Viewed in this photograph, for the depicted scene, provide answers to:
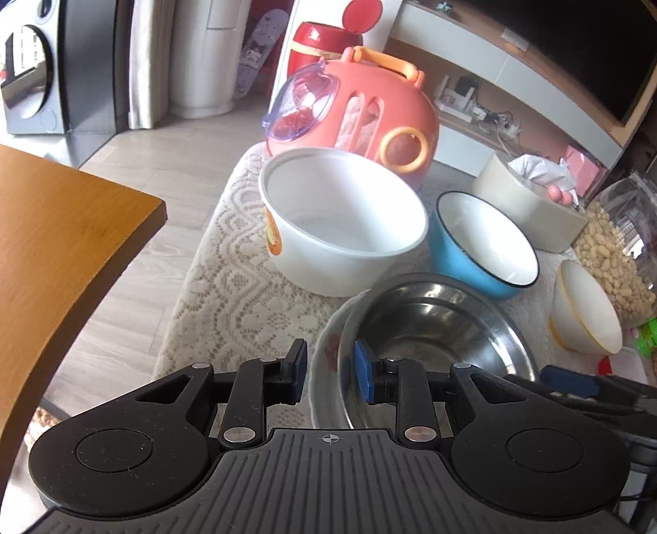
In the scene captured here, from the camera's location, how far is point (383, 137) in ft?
1.026

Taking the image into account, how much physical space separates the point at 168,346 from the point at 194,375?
14.8cm

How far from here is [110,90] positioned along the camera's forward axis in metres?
0.862

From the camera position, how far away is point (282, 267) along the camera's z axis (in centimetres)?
26.1

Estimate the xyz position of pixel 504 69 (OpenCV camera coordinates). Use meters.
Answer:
(0.877, -1.016, 1.113)

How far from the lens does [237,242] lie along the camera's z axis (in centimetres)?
28.5

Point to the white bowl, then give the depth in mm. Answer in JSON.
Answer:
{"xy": [341, 222], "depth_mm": 348}

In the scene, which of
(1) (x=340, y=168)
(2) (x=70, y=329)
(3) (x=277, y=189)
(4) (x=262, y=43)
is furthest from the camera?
(4) (x=262, y=43)

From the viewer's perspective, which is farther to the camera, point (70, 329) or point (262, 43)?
point (262, 43)

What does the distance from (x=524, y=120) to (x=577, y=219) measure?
67.02 inches

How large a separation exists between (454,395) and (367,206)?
0.860 ft

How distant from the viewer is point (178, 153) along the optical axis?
103.8 centimetres

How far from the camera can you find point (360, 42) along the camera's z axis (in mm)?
892

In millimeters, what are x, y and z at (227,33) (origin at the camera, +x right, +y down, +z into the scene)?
(-449, -1037, 986)

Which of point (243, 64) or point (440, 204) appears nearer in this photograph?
point (440, 204)

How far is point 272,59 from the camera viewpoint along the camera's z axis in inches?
54.69

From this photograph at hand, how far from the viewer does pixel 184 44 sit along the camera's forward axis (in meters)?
0.969

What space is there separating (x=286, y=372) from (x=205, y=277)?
18.1 cm
